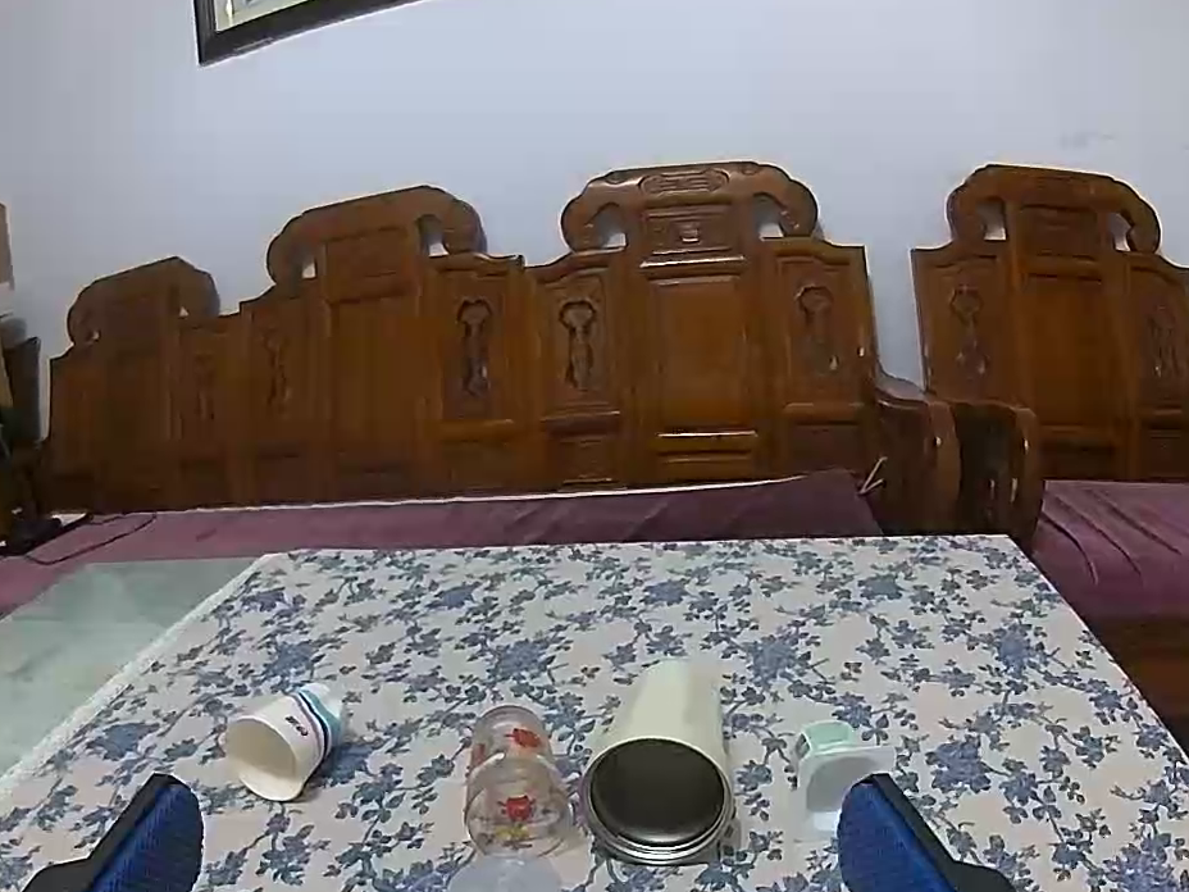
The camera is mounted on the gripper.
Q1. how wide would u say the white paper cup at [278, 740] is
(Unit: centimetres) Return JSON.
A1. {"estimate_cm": 6.6}

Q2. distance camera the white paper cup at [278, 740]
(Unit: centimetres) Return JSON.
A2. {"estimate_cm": 54.0}

